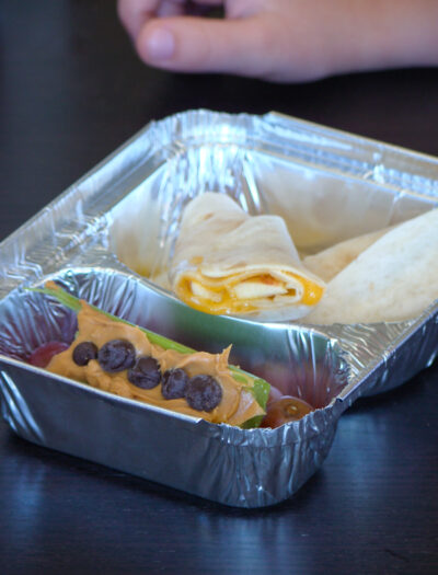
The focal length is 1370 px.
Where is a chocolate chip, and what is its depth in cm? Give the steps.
Pixel: (204, 393)
Edges: (188, 382), (218, 403)
Apparent size = sqrt((218 - 188)^2 + (403 - 382)^2) = 37 px
Physical size ≈ 1.3 cm
Depth = focal length * physical size / apparent size = 1370 * 1.3 / 37 = 48.1 cm
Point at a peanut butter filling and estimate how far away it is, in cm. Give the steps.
Pixel: (168, 360)
Edges: (73, 343), (262, 409)
Apparent size = sqrt((262 - 73)^2 + (409 - 343)^2) = 200 px
Physical size ≈ 7.3 cm
Depth = focal length * physical size / apparent size = 1370 * 7.3 / 200 = 50.0 cm
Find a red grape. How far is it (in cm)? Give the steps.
Pixel: (285, 411)
Edges: (263, 418), (308, 403)
Apparent size = sqrt((308 - 263)^2 + (418 - 403)^2) = 47 px
Physical size ≈ 1.8 cm
Depth = focal length * physical size / apparent size = 1370 * 1.8 / 47 = 52.5 cm
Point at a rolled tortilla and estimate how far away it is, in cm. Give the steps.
Pixel: (240, 263)
Edges: (180, 230), (314, 305)
Apparent size = sqrt((314 - 180)^2 + (305 - 230)^2) = 154 px
Physical size ≈ 6.4 cm
Depth = focal length * physical size / apparent size = 1370 * 6.4 / 154 = 56.9 cm
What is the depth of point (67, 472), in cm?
50.7
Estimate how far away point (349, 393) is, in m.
0.487
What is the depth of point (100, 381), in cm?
49.6
